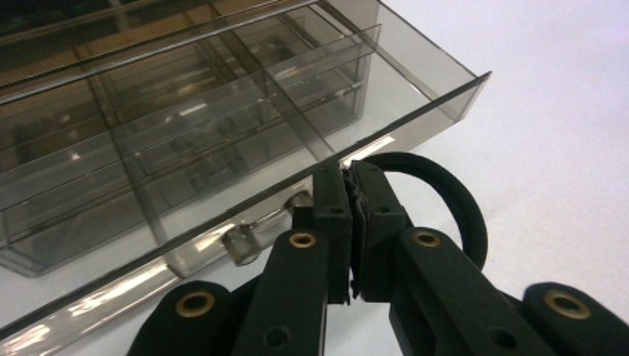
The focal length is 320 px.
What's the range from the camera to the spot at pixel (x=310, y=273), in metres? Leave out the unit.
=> 0.062
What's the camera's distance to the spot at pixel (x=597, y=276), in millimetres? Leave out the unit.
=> 188
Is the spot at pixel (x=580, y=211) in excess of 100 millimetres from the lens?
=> yes
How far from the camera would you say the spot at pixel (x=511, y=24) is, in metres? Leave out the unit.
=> 0.336
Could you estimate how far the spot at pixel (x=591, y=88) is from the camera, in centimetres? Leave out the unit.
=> 28.0
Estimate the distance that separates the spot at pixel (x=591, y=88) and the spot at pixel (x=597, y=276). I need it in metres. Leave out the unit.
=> 0.182
